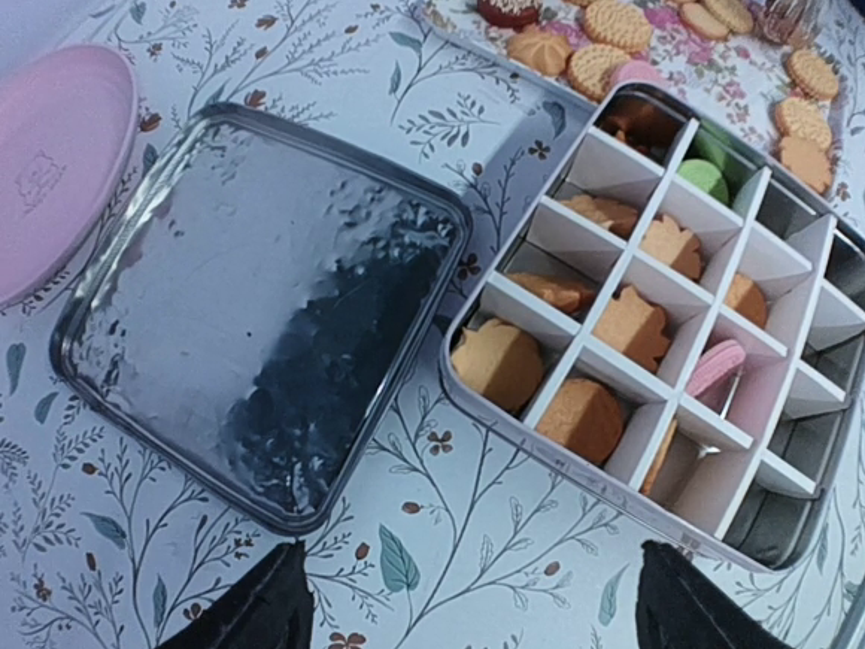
Prompt: In pixel coordinates where y counts downward from the top row, which of the lid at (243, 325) or the pink cookie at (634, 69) has the larger y value?
Response: the lid

Prompt: To pan the camera from the pink cookie toward the lid, which way should it turn, left or right?
Response: left

Prompt: From the camera's view, which side of the gripper, right or left, is the same side the pink cookie is on?
Response: right

